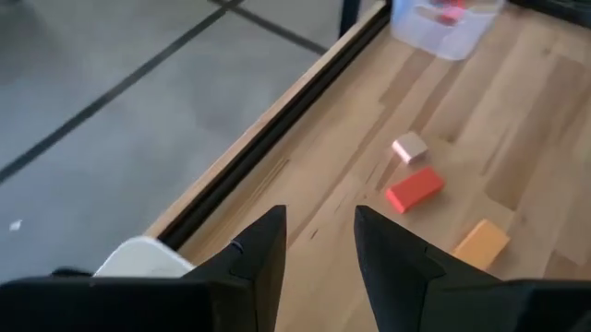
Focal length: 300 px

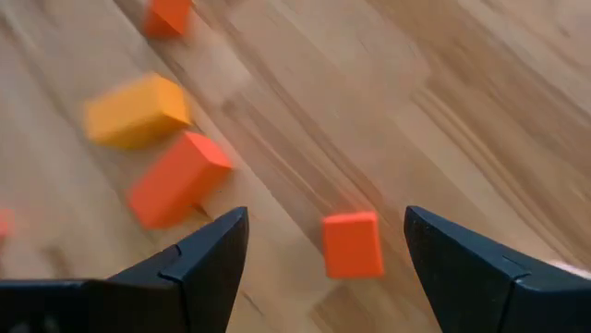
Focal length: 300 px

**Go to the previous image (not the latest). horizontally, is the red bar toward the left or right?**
right

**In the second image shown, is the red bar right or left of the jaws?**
left

